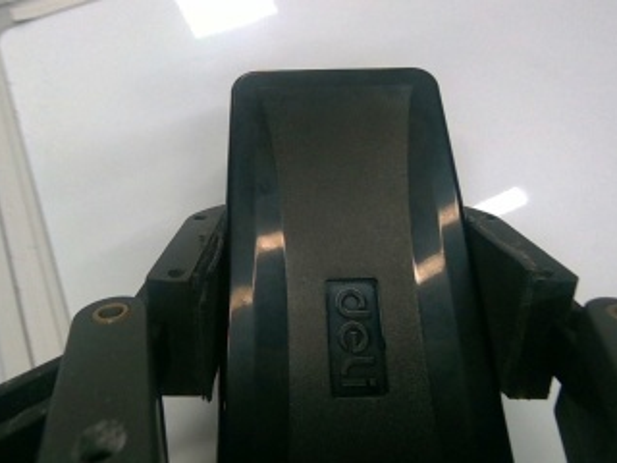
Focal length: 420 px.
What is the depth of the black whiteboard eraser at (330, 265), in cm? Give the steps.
Physical size ≈ 4.6 cm
Edges: (230, 265), (467, 265)
Size in the image = 467 - 230 = 237 px
Distance = focal length · physical size / size in the image = 420 · 4.6 / 237 = 8.2 cm
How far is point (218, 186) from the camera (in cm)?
12.6
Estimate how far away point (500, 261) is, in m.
0.075
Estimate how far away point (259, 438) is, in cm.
6.9
